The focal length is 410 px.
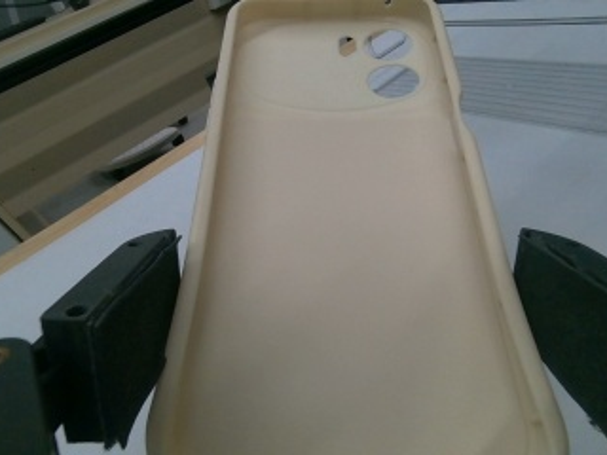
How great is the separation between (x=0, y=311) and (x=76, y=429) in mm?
343

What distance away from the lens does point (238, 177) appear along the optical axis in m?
0.12

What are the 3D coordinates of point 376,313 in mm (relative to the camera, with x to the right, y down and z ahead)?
(17, 20, 93)

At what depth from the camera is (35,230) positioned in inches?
54.81

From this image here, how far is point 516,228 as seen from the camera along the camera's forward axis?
228 mm

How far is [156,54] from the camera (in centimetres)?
134.9

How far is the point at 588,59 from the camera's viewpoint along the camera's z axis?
0.33 m

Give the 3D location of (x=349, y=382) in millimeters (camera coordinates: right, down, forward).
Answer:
(10, 32, 86)

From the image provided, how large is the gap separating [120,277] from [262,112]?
3.26 inches

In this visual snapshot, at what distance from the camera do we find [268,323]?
0.305 feet

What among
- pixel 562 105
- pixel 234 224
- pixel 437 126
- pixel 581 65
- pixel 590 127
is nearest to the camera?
pixel 234 224

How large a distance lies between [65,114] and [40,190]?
0.26 meters

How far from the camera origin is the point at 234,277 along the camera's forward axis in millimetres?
98

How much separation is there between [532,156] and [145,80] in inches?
53.45

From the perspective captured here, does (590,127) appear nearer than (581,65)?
Yes

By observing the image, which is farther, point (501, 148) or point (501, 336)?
point (501, 148)

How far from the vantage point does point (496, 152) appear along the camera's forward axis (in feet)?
0.93

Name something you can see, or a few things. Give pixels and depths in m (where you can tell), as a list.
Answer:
- case (346, 236): 0.104 m
- clear tray (583, 86)
